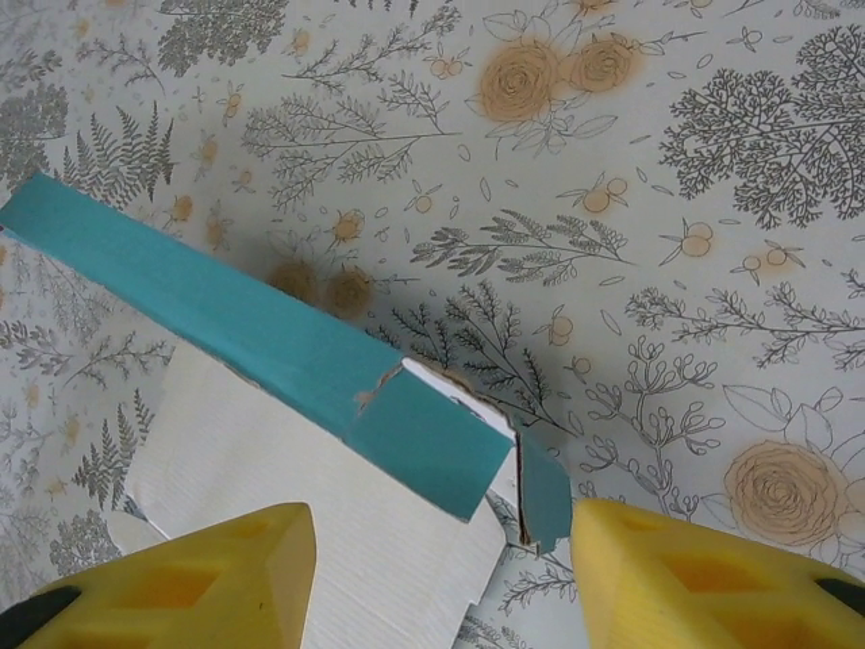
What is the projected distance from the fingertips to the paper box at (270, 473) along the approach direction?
16.9 cm
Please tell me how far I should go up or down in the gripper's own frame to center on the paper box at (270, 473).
13.4 cm down
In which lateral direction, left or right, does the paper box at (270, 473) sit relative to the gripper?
left
